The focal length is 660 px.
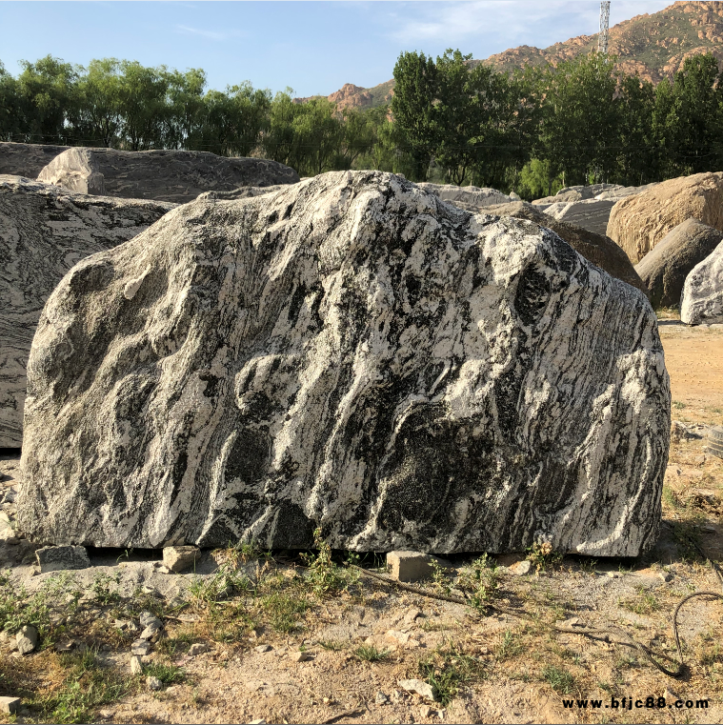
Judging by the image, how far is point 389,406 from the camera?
10.5 feet

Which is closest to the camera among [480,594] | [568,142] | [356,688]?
[356,688]

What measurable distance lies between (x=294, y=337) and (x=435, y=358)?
70 cm

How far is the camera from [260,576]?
306 centimetres

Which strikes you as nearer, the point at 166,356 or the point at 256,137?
the point at 166,356

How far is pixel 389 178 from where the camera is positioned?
325 centimetres

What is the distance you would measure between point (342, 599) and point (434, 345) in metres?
1.26

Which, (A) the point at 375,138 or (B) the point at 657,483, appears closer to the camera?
(B) the point at 657,483

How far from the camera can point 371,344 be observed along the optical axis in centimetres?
317

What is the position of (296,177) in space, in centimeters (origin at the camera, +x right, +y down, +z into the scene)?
(-149, -424, 1520)

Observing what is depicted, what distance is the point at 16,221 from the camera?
4.70 m

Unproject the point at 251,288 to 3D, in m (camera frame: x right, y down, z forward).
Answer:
(-0.55, -0.37, 3.28)

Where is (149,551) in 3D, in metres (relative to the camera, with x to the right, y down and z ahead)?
(-1.05, 0.93, 3.27)

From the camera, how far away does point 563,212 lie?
18.6 m

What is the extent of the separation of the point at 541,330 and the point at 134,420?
2.03 metres

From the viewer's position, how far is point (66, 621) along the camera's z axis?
274 cm

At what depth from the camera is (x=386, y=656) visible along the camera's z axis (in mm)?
2580

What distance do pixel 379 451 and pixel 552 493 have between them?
884mm

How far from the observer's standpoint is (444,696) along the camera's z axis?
2354mm

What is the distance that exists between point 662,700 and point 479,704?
667 millimetres

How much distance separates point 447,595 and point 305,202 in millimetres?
2020

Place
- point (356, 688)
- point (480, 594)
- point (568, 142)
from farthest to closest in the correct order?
point (568, 142)
point (480, 594)
point (356, 688)

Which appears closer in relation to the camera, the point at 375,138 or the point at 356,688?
the point at 356,688
